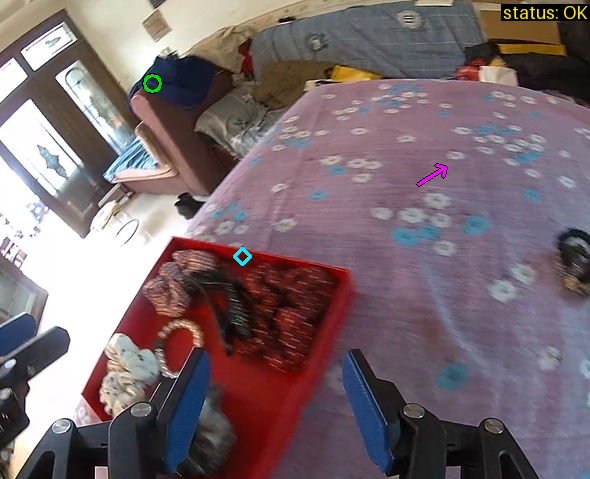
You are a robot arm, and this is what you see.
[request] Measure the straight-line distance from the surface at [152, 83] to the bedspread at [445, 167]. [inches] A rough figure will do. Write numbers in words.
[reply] Sixty-four inches
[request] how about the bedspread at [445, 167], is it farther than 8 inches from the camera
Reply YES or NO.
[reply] YES
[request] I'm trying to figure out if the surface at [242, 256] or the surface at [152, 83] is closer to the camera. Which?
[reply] The surface at [242, 256]
